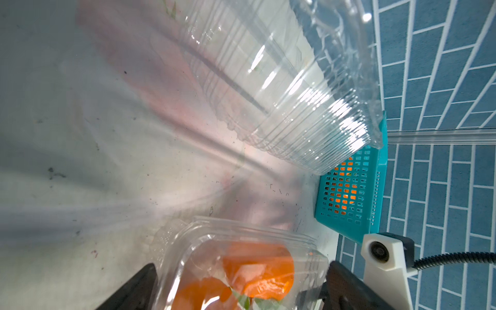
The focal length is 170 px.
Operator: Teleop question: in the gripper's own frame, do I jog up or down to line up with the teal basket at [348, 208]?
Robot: down
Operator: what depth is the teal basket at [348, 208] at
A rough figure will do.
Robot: 341 millimetres
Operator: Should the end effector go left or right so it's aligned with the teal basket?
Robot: right
